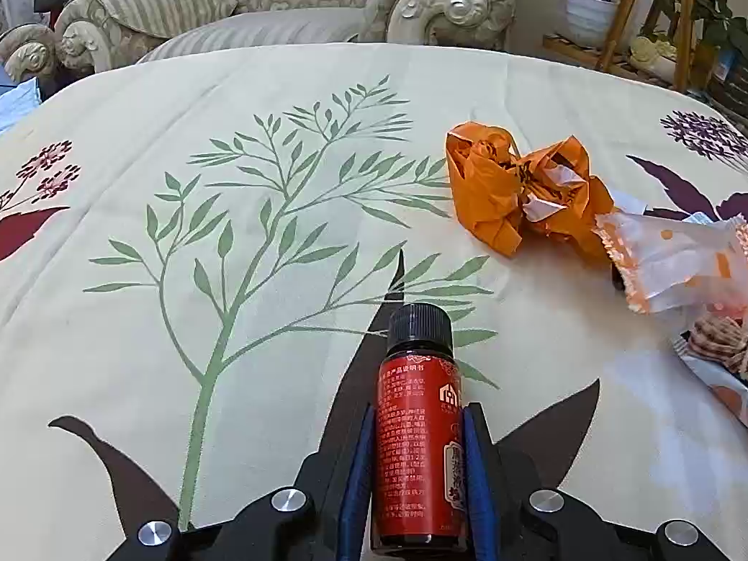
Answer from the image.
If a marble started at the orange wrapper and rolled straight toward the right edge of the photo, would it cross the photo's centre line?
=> no
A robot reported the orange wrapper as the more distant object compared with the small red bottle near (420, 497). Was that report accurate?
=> yes
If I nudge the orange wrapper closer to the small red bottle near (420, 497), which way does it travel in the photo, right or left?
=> left
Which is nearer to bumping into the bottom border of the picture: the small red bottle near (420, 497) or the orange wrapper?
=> the small red bottle
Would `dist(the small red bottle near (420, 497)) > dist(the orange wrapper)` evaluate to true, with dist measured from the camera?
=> no
